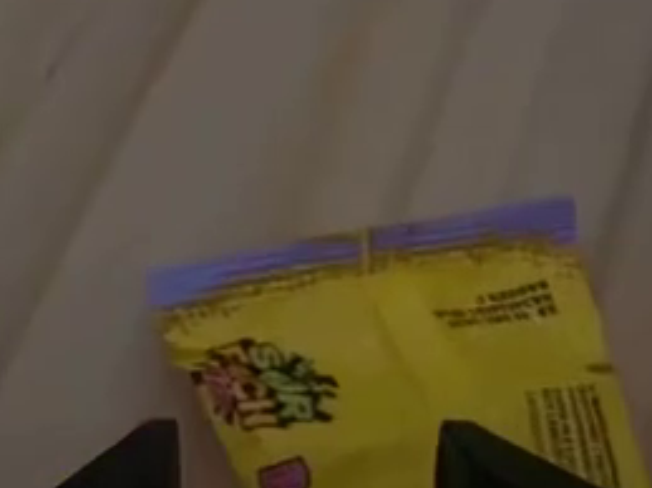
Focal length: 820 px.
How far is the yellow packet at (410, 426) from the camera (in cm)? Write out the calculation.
Physical size ~ 7.0 cm
Edges: (228, 458), (623, 390)
Apparent size = sqrt((623 - 228)**2 + (458 - 390)**2) = 401 px
Distance from the camera = focal length * physical size / apparent size = 820 * 7.0 / 401 = 14.3 cm
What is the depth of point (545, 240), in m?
0.15
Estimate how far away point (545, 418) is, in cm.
13.6
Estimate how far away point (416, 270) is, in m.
0.15
